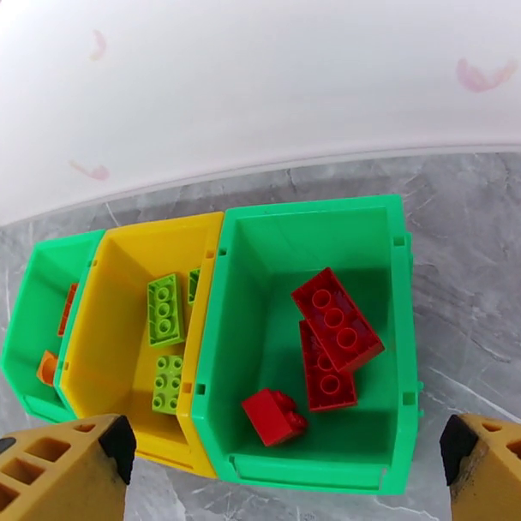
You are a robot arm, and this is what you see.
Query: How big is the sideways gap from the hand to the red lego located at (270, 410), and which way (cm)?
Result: left: 1.1
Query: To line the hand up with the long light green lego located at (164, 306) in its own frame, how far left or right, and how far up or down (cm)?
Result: left: 10.9, down: 9.0
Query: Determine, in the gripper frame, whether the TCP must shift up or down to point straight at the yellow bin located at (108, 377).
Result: down
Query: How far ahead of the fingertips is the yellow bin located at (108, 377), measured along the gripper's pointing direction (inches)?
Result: 5.1
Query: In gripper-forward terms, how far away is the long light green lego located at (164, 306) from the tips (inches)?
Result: 7.8
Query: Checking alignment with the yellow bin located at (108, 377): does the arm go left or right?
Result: left
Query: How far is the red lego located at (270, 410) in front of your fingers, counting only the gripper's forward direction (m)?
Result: 0.081
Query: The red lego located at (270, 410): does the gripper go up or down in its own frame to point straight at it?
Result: down
